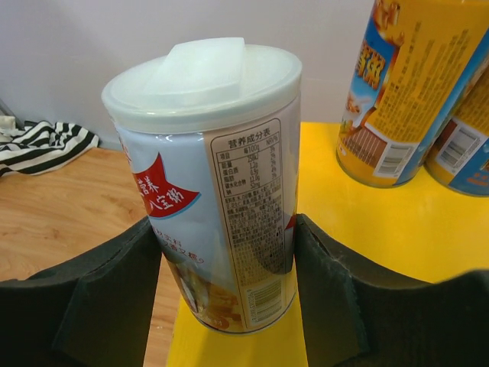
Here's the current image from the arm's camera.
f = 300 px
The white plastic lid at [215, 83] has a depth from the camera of 8 cm.
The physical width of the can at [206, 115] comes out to 6 cm.
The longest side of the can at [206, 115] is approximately 12 cm.
